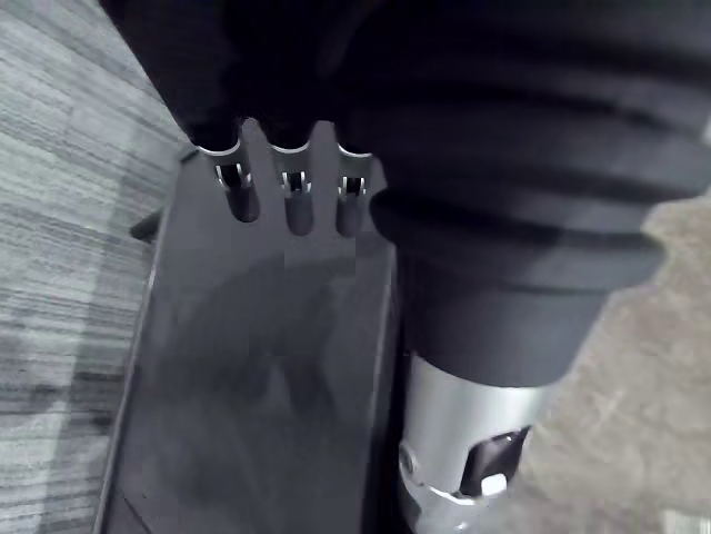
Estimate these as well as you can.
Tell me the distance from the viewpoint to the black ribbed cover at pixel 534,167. About 47 mm.
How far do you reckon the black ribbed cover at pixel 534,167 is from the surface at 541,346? About 35 mm.
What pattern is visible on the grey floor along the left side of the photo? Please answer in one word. Striped
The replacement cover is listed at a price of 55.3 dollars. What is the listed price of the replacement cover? The listed price of the replacement cover is 55.3 dollars.
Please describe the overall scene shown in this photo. The photo looks down past dark robotic hardware, including three finger-like parts and a thick black section that ends in a silver metallic piece. Beneath the fingers is a dark, flat, smooth surface with straight edges. Grey flooring is visible on the left, and a blurred brownish surface is visible on the right.
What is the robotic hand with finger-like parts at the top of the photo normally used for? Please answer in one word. Grasping
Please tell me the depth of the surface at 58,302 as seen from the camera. About 534 mm.
